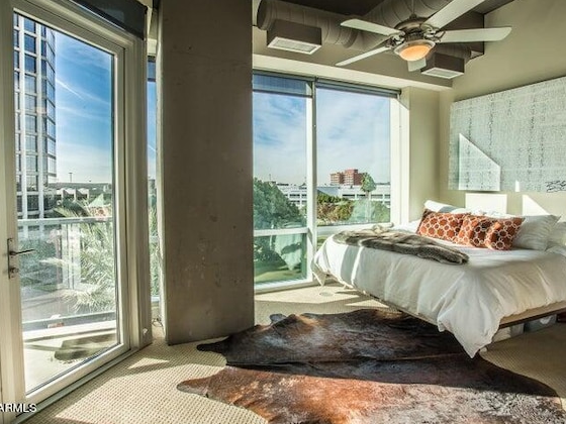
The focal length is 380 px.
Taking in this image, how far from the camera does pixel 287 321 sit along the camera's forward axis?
344cm

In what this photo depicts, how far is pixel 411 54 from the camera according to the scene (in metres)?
2.75

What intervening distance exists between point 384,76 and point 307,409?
3.87 m

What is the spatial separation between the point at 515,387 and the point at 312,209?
9.34ft

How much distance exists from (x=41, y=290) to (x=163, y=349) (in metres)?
1.01

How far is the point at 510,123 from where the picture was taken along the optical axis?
4.25 metres

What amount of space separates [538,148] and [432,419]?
328 cm

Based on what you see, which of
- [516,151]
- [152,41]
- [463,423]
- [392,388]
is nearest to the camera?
[463,423]

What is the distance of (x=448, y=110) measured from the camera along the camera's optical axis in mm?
5104

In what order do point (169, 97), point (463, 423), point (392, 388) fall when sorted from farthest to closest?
point (169, 97) > point (392, 388) > point (463, 423)

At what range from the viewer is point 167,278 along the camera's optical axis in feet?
9.69

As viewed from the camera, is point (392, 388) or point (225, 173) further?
point (225, 173)

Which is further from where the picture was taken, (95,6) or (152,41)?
(152,41)

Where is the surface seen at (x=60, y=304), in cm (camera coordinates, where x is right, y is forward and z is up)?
(-143, 244, -60)

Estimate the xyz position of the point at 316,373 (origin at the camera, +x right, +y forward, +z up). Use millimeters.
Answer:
(226, 2506, -1073)

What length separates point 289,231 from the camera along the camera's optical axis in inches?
184

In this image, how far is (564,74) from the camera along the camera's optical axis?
377 centimetres

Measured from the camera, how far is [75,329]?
2572 millimetres

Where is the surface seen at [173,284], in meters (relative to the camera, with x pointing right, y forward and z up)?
(-0.86, 2.97, -0.57)

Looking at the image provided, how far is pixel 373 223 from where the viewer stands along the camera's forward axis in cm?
516

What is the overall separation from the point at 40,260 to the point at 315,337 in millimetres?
2040

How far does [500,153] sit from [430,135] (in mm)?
1029

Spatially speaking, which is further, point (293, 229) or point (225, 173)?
point (293, 229)
